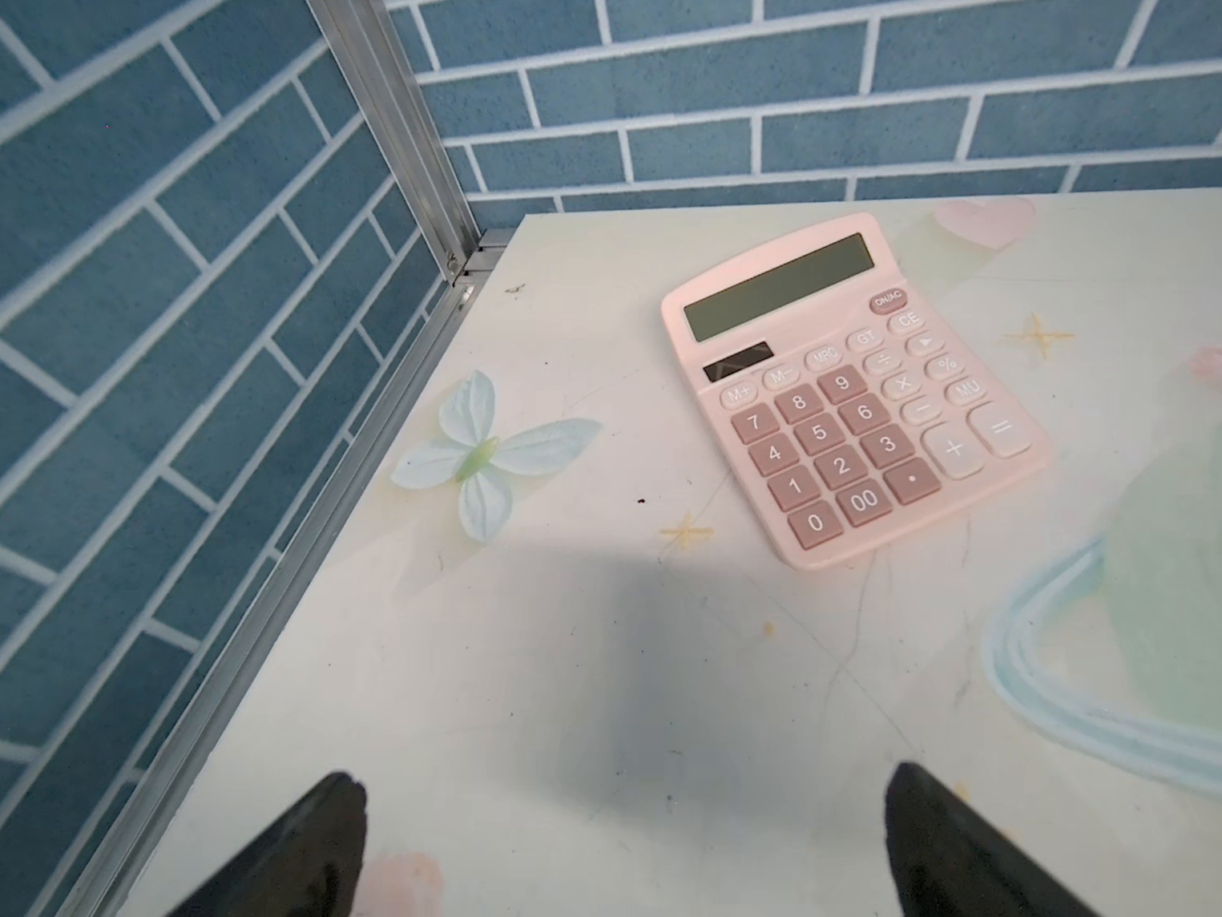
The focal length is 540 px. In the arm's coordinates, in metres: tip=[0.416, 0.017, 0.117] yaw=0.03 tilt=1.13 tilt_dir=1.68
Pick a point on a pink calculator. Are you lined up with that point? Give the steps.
Pink calculator: at (865, 424)
Spot straight below the gripper: (675, 837)
Offset right in the picture ≈ 0.091 m
Offset up in the picture ≈ 0.133 m
Picture right, in the arm's axes = (cos(yaw), sin(yaw)) = (cos(0.03), sin(0.03)) = (1.000, 0.030)
Picture up, in the arm's axes = (-sin(yaw), cos(yaw)) = (-0.030, 1.000)
Move = offset right × picture right + offset up × picture up = 0.091 × (1.000, 0.030) + 0.133 × (-0.030, 1.000) = (0.087, 0.136) m
Goal = tip + move = (0.416, 0.017) + (0.087, 0.136) = (0.503, 0.153) m
Length of the move = √(0.087² + 0.136²) = 0.161 m
Lined up (within 0.02 m)? 0.161 ≥ 0.02, so no
